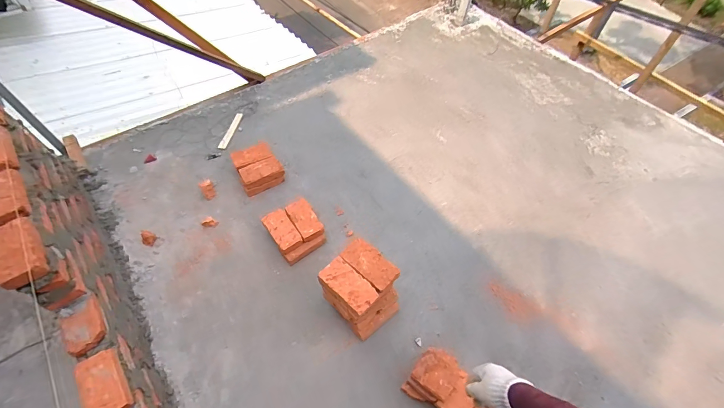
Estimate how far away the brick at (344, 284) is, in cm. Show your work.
Opposite edges: (326, 265), (367, 311)
Real span ≈ 21.4 cm
Span in the image = √((367 − 326)² + (311 − 265)²) = 62 px
Focal length ≈ 340 px
Distance = focal length × real span / span in the image = 340 × 21.4 / 62 = 117.4 cm
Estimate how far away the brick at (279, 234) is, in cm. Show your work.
Opposite edges: (270, 212), (293, 249)
Real span ≈ 19.2 cm
Span in the image = √((293 − 270)² + (249 − 212)²) = 44 px
Distance = focal length × real span / span in the image = 340 × 19.2 / 44 = 148.4 cm
